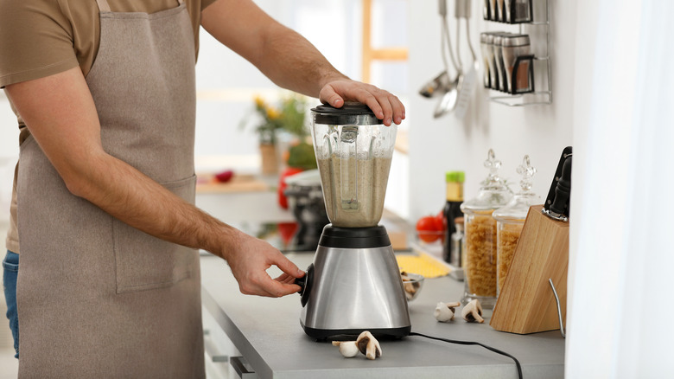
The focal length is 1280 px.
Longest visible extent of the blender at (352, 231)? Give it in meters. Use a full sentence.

From one end to the other, the blender at (352, 231) is roughly 0.38 m.

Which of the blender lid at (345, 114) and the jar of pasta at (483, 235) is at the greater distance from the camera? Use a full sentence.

Depth comparison of the blender lid at (345, 114) and the jar of pasta at (483, 235): the farther is the jar of pasta.

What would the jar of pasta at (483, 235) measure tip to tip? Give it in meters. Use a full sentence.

The maximum extent of the jar of pasta at (483, 235) is roughly 0.29 m.

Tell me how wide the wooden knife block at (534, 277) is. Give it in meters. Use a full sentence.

Edge to edge, the wooden knife block at (534, 277) spans 0.10 m.

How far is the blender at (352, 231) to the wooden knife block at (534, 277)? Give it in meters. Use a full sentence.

Measured point to point, the blender at (352, 231) and the wooden knife block at (534, 277) are 0.31 m apart.

